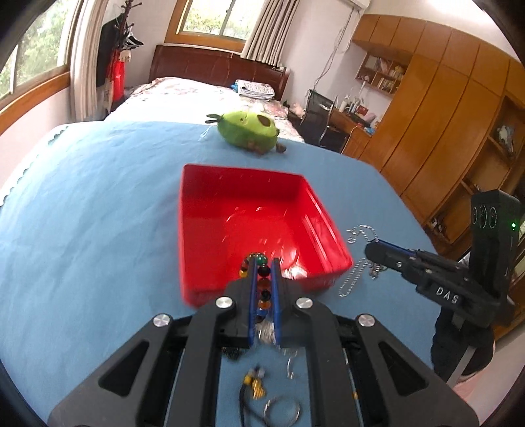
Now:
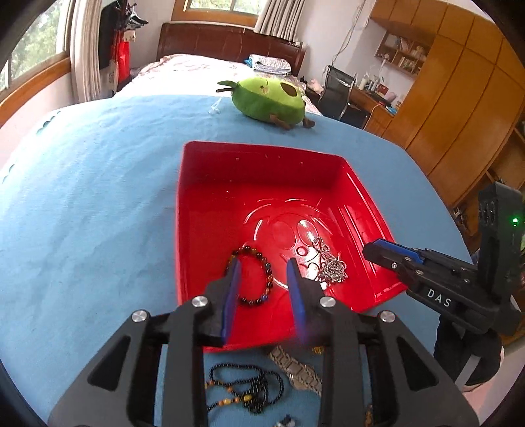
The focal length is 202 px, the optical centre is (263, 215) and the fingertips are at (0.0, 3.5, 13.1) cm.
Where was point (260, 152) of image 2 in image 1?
[239, 173]
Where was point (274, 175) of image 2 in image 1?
[249, 190]
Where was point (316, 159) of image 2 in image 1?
[282, 178]
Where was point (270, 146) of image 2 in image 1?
[245, 168]
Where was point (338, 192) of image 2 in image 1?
[299, 204]
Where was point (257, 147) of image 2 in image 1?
[236, 169]
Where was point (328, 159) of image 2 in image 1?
[292, 178]
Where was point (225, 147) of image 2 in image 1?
[212, 169]
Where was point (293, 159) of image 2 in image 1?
[263, 178]
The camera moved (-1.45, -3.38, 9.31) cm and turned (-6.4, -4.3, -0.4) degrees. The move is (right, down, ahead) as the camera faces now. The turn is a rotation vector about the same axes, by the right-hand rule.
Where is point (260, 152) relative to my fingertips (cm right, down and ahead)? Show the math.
Match in image 1: (239, 173)
Lens distortion: small
Corrected for the turn = (239, 173) rotated by (6.4, 4.3, 0.4) degrees = (254, 149)
Shift in x = 254 - 260 = -6 px, too small to triangulate
Depth by eye ~ 26.9 cm
Right of the camera ~ -0.4 cm
Down from the camera ~ -8.7 cm
From the fingertips = (right, down, depth) - fingertips = (-0.4, -8.7, 26.9) - (0.0, 3.5, 13.1) = (-0.4, -12.2, 13.8) cm
Between the fingers? no
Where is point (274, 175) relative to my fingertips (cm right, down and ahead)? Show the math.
Match in image 1: (249, 190)
Lens distortion: small
Corrected for the turn = (249, 190) rotated by (6.4, 4.3, 0.4) degrees = (264, 167)
Shift in x = 264 - 274 = -10 px
Pixels from centre = 264 - 263 = 1 px
Depth = (focal length * move right - pixels from centre * move ahead) / shift = (202 * (-1.45) - 1 * 9.31) / (-10) = (-292.9 - 9.31) / (-10) = -302.21 / (-10) = 30.2 cm
Right of the camera ~ 1.8 cm
Down from the camera ~ -6.2 cm
From the fingertips = (right, down, depth) - fingertips = (1.8, -6.2, 30.2) - (0.0, 3.5, 13.1) = (1.8, -9.7, 17.1) cm
Between the fingers? no
